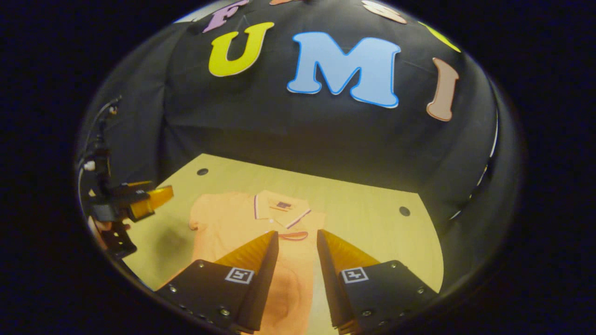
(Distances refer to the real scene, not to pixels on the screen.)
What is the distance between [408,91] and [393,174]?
0.378m

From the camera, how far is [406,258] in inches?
10.61

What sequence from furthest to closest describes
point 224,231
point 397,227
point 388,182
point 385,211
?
1. point 388,182
2. point 385,211
3. point 397,227
4. point 224,231

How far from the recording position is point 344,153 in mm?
538

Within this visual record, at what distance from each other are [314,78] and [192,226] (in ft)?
2.061

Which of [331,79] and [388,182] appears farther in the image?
[388,182]

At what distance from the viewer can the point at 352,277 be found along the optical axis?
0.197 ft

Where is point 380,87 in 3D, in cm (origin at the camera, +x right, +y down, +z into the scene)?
(26.0, -30.3, 34.8)

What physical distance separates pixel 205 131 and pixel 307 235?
70.2cm

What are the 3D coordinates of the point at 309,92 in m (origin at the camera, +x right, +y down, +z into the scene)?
(0.035, -0.292, 0.425)

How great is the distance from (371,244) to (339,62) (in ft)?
2.063

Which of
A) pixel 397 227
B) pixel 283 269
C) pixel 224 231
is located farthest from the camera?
pixel 397 227

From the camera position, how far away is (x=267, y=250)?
0.106 m

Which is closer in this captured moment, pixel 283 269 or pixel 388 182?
pixel 283 269

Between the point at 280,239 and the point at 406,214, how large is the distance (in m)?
0.469

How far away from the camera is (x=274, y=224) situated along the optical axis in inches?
15.00

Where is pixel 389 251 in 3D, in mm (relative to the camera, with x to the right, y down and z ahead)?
(257, 259, 308)

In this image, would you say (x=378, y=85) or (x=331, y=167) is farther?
(x=331, y=167)

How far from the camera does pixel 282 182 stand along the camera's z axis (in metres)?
0.572

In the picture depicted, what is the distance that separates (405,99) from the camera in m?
0.342

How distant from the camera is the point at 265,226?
0.368 metres

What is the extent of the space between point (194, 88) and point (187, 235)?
0.735 metres

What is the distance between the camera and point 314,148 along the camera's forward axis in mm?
552
